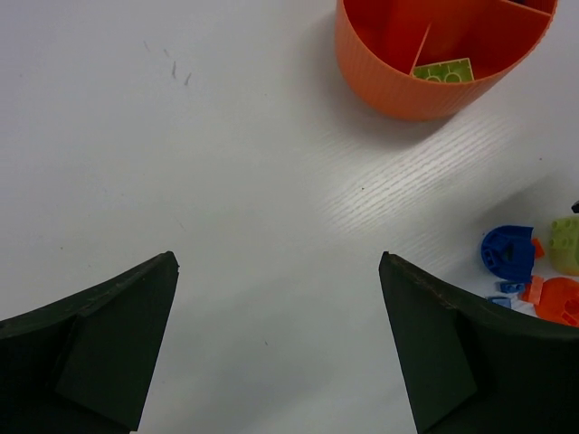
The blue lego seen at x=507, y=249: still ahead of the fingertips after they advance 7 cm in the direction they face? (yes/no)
Yes.
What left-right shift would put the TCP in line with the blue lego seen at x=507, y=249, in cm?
19.2 cm right.
